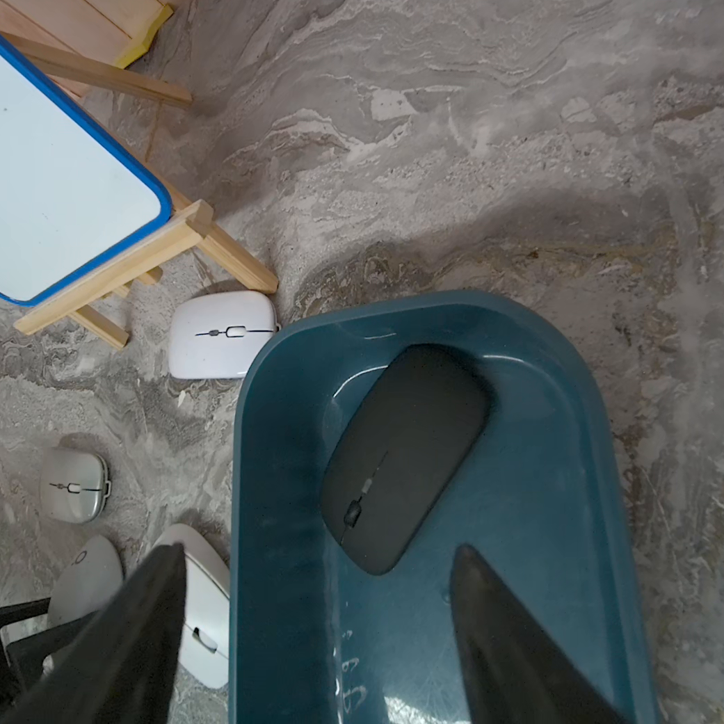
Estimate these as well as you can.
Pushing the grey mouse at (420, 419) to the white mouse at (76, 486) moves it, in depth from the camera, farther
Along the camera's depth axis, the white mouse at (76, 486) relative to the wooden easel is farther.
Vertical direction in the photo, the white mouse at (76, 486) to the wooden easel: up.
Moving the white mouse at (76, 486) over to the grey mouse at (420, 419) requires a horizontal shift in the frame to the right.
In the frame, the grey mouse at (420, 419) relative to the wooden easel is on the right.
